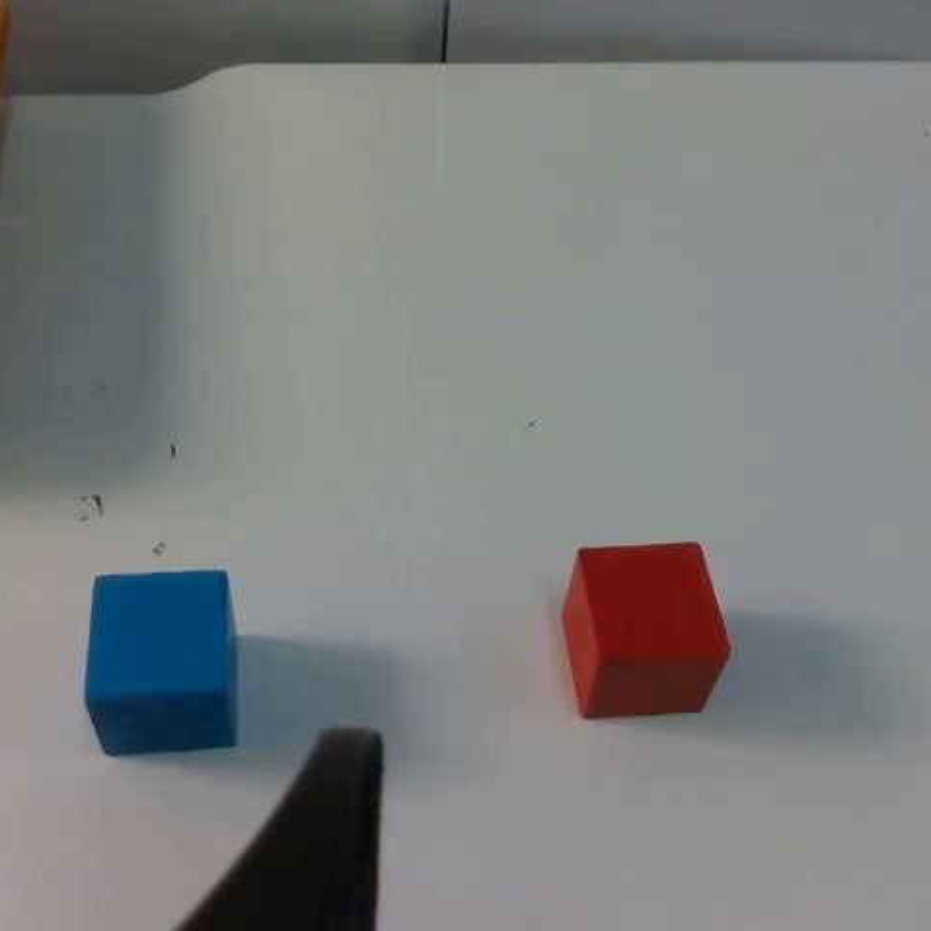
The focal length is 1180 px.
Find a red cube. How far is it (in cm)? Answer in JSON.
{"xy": [645, 628], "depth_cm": 43.1}
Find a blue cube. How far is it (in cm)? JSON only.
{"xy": [162, 659], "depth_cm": 41.7}
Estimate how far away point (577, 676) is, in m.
0.467
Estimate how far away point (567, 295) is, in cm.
60.7
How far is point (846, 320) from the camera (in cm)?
60.3
